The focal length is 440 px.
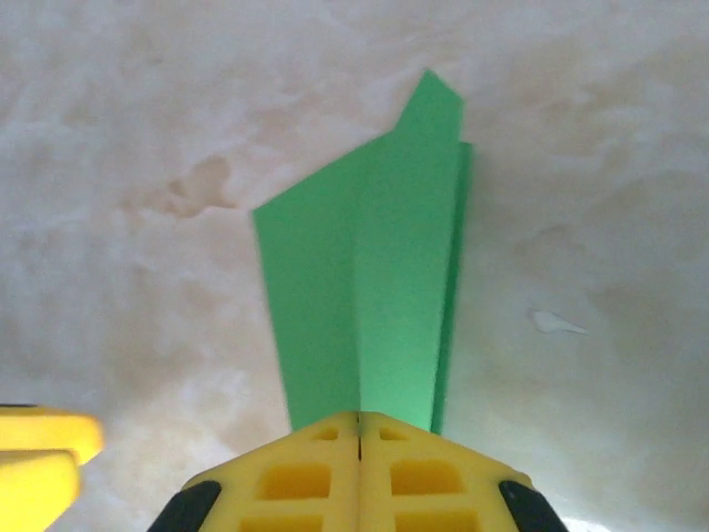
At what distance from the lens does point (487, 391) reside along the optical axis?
0.473ft

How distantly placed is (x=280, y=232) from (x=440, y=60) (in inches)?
3.55

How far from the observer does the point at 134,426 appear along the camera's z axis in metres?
0.218

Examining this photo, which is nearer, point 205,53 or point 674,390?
point 674,390

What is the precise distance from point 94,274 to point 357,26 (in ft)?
0.612

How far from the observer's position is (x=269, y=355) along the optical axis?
0.184m

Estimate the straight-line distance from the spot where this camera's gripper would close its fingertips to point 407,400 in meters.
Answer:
0.050

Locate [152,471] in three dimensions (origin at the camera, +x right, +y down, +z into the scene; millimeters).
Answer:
(-99, 98, 211)

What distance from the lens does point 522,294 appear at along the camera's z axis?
0.141 meters

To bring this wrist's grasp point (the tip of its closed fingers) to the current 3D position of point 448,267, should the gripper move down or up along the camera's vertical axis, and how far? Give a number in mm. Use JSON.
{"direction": "up", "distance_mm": 36}

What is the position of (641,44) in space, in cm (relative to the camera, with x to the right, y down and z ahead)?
(8.6, -6.7, 12.9)

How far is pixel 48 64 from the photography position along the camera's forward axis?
0.267 m

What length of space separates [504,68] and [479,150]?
0.028 m

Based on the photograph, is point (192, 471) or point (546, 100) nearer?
point (546, 100)

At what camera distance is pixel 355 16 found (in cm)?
17.2

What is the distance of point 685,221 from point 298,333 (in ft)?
0.443

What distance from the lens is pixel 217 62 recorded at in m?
0.204

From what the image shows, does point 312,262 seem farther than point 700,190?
Yes

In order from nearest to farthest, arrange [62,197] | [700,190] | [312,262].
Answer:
1. [700,190]
2. [312,262]
3. [62,197]

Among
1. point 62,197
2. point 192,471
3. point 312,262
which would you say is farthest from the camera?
point 62,197

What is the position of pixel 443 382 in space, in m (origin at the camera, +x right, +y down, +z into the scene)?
(0.031, 0.039, 0.151)

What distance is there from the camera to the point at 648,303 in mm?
125

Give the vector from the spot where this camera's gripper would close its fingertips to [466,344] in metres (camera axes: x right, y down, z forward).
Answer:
(0.037, -0.010, 0.055)

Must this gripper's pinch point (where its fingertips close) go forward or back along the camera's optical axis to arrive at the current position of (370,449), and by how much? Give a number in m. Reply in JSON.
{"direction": "back", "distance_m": 0.020}

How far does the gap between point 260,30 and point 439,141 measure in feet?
0.339

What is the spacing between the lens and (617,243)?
129mm

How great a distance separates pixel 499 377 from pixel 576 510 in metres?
0.044
